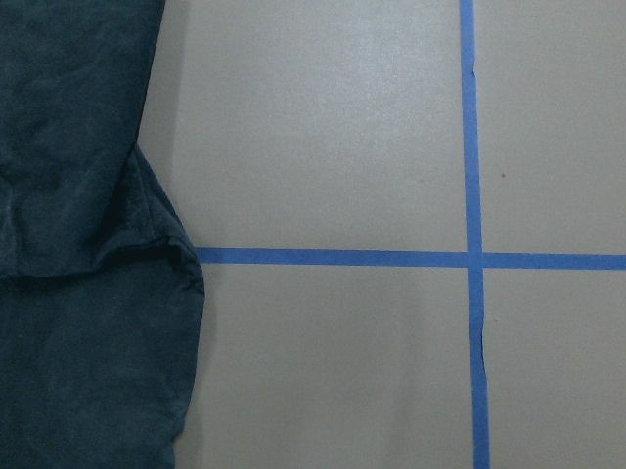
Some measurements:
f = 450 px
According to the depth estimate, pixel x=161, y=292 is 0.276 m from the camera.
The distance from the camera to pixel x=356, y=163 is 0.298 m.
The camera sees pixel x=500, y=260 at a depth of 0.291 m.
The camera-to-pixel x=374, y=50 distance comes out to 0.312 m.
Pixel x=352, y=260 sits 0.288 m from the camera.
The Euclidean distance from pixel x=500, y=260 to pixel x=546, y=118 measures 0.104 m.
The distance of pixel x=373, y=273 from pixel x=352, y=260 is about 0.015 m.
